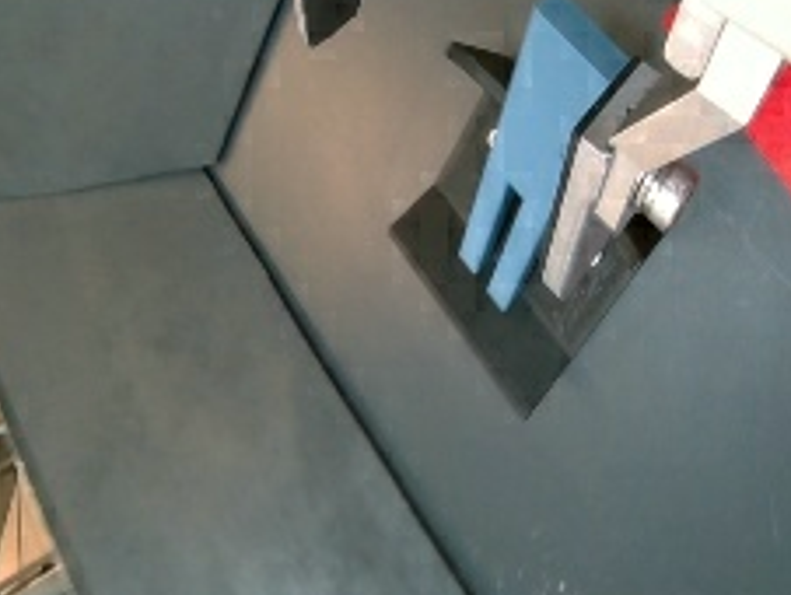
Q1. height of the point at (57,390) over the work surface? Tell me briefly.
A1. It's 125 mm up.

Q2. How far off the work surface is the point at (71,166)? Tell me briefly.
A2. It's 76 mm up.

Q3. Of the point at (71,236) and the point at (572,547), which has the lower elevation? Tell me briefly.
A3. It's the point at (572,547).

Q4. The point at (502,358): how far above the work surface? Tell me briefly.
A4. It's 31 mm up.

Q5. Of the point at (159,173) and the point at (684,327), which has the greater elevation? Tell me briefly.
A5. It's the point at (159,173).

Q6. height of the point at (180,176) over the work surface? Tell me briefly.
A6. It's 17 mm up.

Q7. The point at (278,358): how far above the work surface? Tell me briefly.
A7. Its height is 25 mm.

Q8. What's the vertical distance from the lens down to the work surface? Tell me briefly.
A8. It's 322 mm up.

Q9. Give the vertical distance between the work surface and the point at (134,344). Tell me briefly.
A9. Its height is 82 mm.

